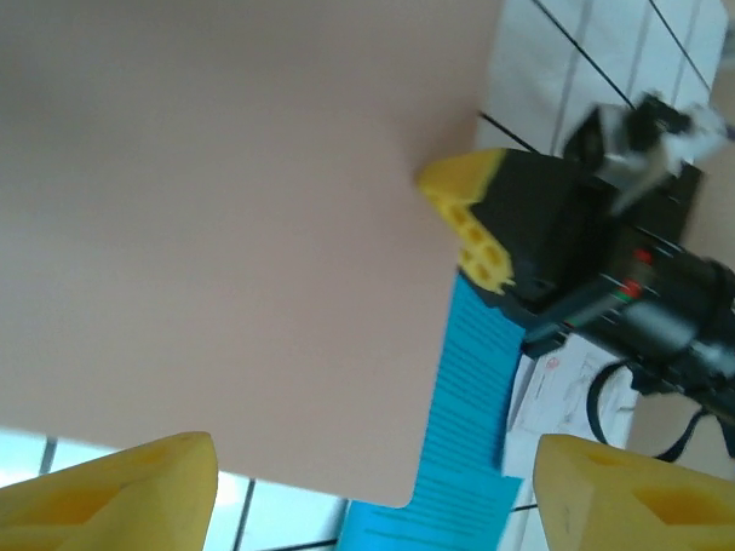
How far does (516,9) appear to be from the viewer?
13.50 inches

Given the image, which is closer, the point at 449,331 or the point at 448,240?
the point at 448,240

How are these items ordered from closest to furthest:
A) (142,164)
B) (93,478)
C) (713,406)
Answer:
(93,478) < (142,164) < (713,406)

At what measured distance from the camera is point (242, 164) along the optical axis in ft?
0.611

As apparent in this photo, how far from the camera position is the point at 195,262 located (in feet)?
0.582

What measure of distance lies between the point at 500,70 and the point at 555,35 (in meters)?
0.076

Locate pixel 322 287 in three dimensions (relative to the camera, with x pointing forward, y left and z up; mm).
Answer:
(212, 20, -5)

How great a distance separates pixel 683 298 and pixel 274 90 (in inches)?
7.23

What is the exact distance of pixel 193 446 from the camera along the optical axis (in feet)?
0.272

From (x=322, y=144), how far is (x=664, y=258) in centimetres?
14.3

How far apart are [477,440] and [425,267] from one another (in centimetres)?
20.3

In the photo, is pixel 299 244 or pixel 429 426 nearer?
pixel 299 244

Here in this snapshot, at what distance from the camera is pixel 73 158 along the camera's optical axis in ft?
0.543

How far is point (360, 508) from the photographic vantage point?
1.008ft

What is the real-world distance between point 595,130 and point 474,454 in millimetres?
257

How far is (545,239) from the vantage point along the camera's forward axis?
0.194 m

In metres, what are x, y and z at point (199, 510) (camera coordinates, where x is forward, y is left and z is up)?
(0.085, 0.030, -0.042)

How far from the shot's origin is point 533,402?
1.395 feet

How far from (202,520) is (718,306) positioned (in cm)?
20.1

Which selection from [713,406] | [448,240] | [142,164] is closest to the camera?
[142,164]

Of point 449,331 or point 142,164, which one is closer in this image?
point 142,164

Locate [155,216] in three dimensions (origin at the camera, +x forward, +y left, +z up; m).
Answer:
(0.171, 0.076, 0.021)

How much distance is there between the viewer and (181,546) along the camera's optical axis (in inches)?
3.05
